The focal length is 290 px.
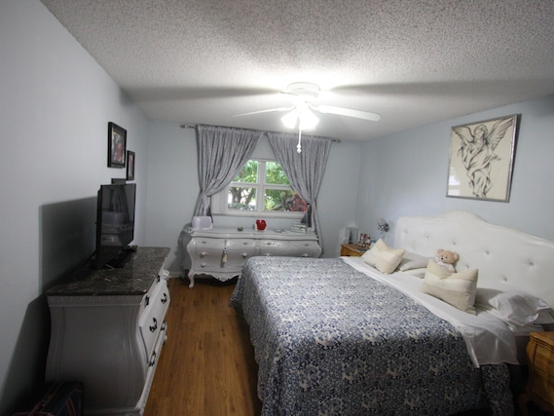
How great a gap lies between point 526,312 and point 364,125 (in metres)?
2.49

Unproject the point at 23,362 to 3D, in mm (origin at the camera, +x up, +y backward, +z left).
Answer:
(-796, -1486, 1302)

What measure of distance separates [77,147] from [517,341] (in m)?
3.30

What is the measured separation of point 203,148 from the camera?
4291 mm

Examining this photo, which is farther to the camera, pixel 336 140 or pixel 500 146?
pixel 336 140

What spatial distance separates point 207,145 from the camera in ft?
14.1

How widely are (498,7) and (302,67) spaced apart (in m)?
1.09

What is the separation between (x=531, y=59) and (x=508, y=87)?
499 millimetres

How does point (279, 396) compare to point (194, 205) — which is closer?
point (279, 396)

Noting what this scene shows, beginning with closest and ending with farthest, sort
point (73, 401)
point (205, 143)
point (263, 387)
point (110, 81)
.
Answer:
point (73, 401) < point (263, 387) < point (110, 81) < point (205, 143)

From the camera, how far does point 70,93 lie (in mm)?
1825

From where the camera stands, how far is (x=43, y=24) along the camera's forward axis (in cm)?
149

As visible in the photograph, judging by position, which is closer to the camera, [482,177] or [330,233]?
[482,177]

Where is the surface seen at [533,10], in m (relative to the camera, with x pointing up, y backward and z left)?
(0.87, -1.29, -1.13)

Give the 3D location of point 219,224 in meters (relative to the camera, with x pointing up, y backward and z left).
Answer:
(-0.26, -4.57, 0.91)

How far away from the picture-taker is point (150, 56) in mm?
2005

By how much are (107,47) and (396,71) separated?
1944mm

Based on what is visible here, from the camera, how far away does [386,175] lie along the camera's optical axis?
4.24 meters

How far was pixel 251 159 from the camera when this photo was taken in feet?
14.9

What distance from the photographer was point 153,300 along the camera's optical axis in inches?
83.5

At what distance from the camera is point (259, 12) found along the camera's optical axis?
142 cm

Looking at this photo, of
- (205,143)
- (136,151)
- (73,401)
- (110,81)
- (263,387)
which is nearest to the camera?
(73,401)

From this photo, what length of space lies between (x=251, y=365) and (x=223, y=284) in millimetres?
1956
